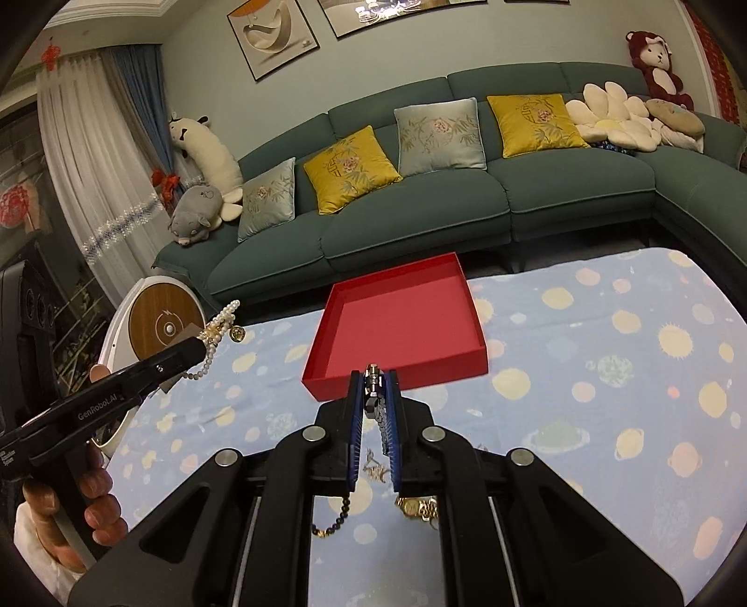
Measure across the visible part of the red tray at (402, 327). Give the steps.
Real span ≈ 25.7 cm
Opposite edges: (311, 349), (476, 311)
Apparent span = √((476 − 311)² + (349 − 311)²) = 169 px
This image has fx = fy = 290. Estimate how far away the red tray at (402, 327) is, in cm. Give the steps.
Distance from the camera = focal length × real span ÷ apparent span = 290 × 25.7 ÷ 169 = 44.1 cm
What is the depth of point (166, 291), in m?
1.117
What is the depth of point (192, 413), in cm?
45.5
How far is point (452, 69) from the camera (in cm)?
117.1
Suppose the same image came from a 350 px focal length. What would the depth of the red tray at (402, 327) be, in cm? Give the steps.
Distance from the camera = focal length × real span ÷ apparent span = 350 × 25.7 ÷ 169 = 53.2 cm
